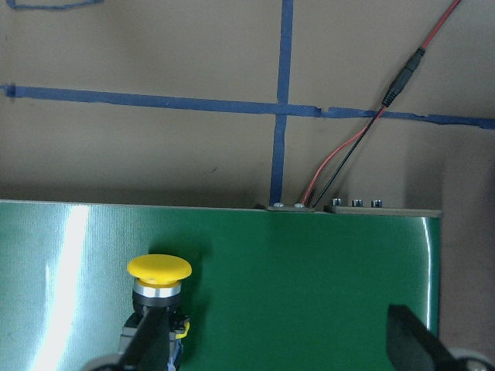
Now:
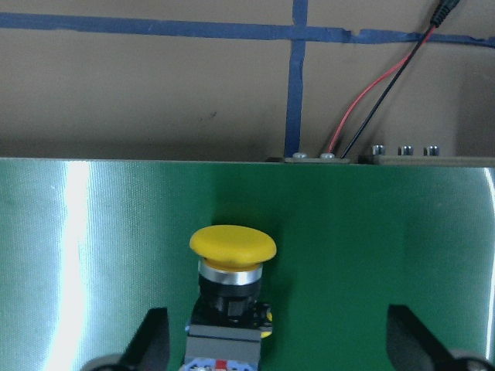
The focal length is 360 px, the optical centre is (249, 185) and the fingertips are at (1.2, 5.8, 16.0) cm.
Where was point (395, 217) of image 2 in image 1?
[343, 254]
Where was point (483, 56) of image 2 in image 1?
[424, 128]
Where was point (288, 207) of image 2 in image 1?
[261, 244]
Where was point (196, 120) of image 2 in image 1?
[200, 173]
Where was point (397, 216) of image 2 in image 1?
[345, 253]
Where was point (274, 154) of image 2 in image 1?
[261, 201]
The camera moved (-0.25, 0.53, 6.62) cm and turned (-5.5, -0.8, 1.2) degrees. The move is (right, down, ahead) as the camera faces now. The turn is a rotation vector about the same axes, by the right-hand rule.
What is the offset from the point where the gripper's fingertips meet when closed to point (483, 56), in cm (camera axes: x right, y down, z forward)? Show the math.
Same point in image 1: (424, 128)
Lens distortion: small
Without the rotation = (424, 128) rotated by (5.5, 0.8, -1.2) degrees = (432, 88)
Parallax in x = 432 − 483 = -51 px
Pixels from centre = 432 − 249 = 183 px
Depth = (focal length × move right − pixels from centre × move ahead) / parallax = (360 × (-0.25) − 183 × 6.62) / (-51) = (-90 − 1211.46) / (-51) = -1301.46 / (-51) = 25.5 cm
Right of the camera ≈ 16.7 cm
Down from the camera ≈ -9.3 cm
From the fingertips = (right, down, depth) − fingertips = (16.7, -9.3, 25.5) − (1.2, 5.8, 16.0) = (15.5, -15.1, 9.5) cm
Is that point where the fingertips would close? no
